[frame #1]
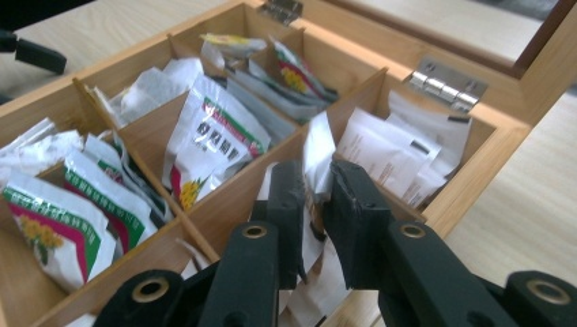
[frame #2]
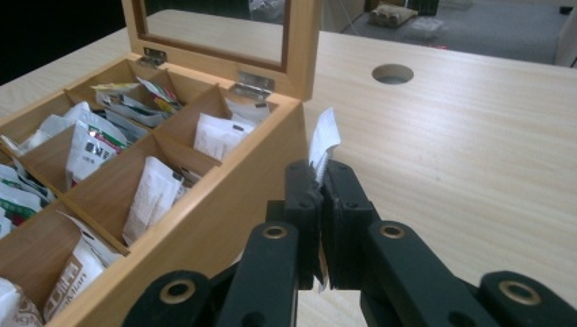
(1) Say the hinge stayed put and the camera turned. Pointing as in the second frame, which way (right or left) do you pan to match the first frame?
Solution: left
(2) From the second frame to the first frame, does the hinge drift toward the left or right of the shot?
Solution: right
